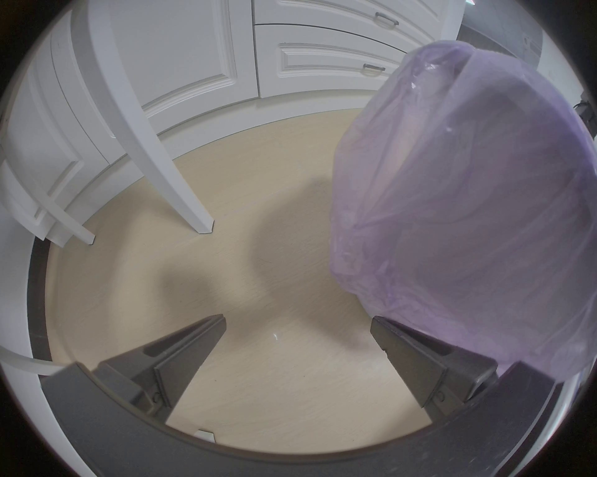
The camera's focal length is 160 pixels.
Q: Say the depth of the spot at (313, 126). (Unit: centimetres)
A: 40.0 cm
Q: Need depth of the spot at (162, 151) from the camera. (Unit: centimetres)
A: 12.0 cm
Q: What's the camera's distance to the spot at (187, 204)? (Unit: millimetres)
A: 178 mm
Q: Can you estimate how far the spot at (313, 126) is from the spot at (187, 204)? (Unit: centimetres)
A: 40.0 cm
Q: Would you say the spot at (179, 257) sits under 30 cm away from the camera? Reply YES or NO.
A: YES
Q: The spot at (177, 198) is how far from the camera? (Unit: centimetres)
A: 16.2 cm
